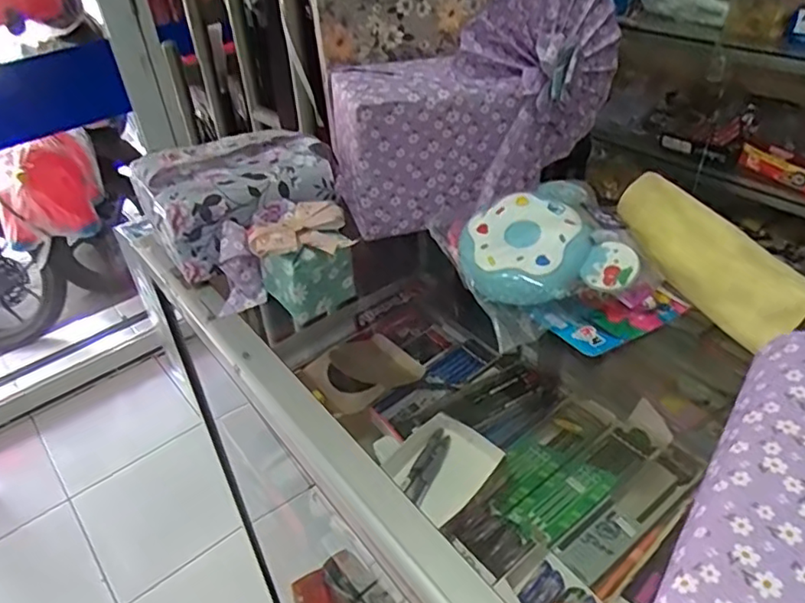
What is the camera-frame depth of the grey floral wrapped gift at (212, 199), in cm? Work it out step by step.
Edge pixels: (165, 249), (328, 146)
Real size parallel to the image plane ~ 17.4 cm
Apparent size = sqrt((328 - 165)**2 + (249 - 146)**2) = 193 px
Focal length ~ 610 px
Distance = focal length * real size / apparent size = 610 * 17.4 / 193 = 55.0 cm
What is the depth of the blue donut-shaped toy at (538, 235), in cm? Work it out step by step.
Edge pixels: (461, 273), (632, 248)
Real size parallel to the image plane ~ 14.2 cm
Apparent size = sqrt((632 - 461)**2 + (273 - 248)**2) = 173 px
Distance = focal length * real size / apparent size = 610 * 14.2 / 173 = 50.1 cm
